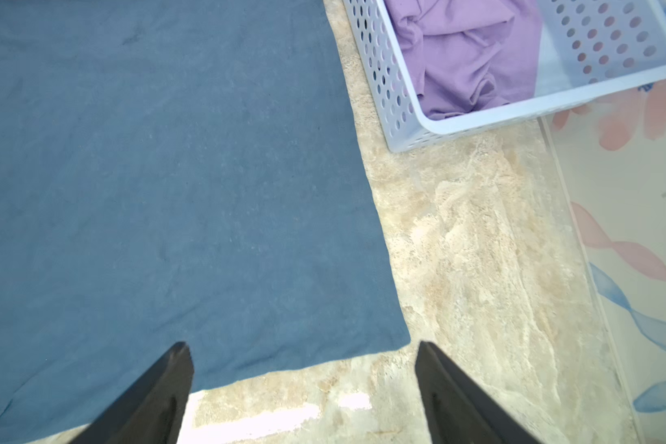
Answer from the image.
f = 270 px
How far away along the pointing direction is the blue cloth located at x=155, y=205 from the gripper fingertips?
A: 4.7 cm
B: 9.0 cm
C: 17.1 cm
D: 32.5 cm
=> C
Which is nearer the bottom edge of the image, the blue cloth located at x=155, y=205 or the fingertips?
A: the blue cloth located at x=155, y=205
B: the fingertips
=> B
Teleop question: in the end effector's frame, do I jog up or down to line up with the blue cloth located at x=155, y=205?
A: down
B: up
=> A
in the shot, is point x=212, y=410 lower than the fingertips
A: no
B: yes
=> B
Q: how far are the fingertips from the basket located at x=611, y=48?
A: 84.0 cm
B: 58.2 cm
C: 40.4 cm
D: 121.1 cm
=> C
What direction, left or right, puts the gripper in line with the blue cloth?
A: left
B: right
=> A
